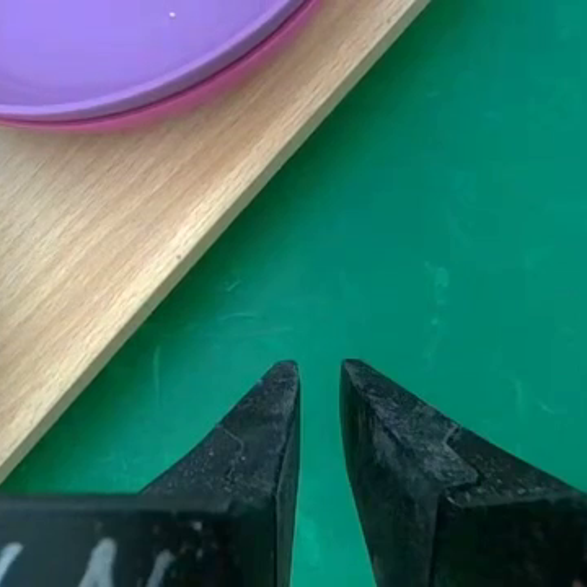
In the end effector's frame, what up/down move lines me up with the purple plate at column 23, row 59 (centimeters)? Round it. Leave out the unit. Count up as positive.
7
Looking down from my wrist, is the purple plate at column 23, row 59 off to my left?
Yes
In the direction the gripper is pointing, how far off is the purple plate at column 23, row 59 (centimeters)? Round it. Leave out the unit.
11
